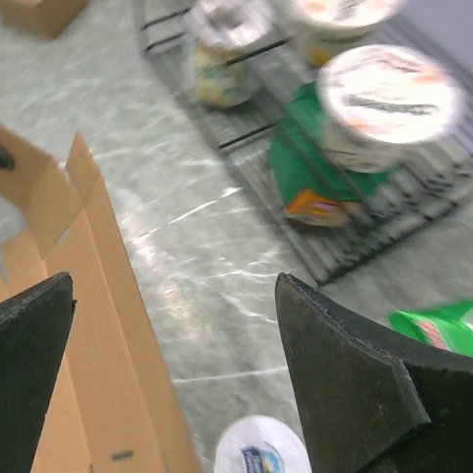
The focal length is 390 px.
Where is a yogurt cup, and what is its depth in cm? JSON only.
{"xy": [390, 101], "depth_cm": 28.0}
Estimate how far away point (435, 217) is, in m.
0.447
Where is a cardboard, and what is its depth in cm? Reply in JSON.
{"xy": [114, 418], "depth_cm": 26.8}
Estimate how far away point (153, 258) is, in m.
0.440
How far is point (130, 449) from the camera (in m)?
0.255
